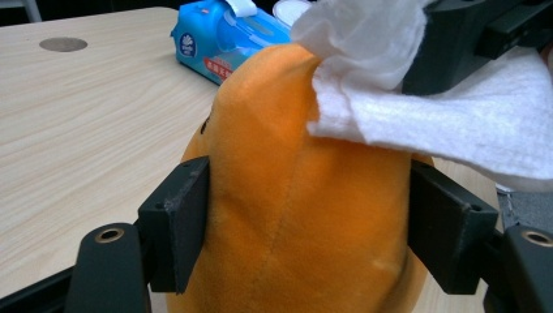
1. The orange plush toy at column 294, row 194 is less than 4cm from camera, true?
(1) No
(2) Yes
(1) No
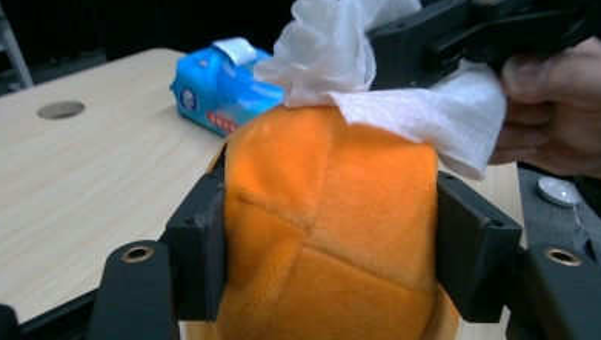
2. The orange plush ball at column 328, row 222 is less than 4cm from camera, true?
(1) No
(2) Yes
(1) No
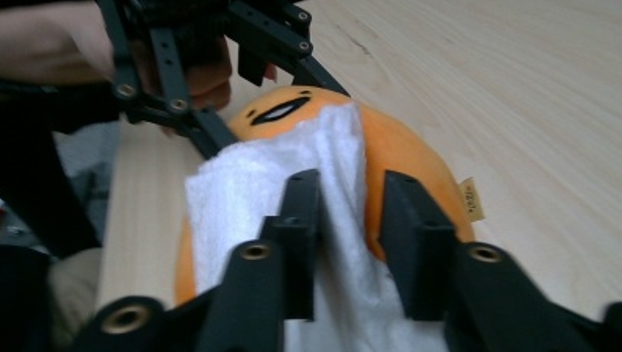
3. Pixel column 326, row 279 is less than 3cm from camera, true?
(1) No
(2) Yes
(1) No
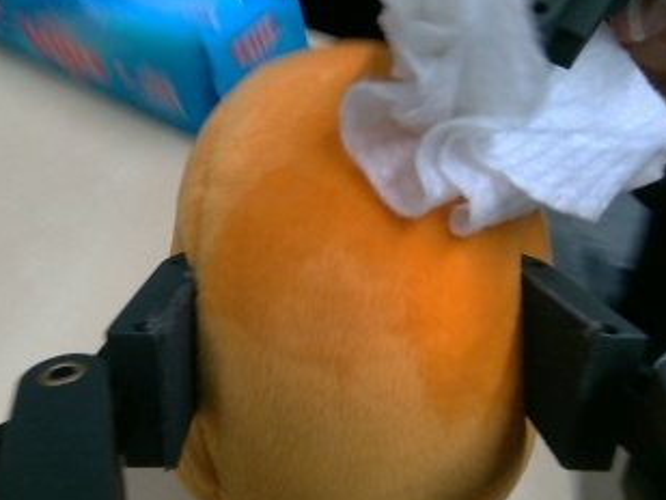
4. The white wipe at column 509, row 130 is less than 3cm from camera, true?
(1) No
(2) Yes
(1) No
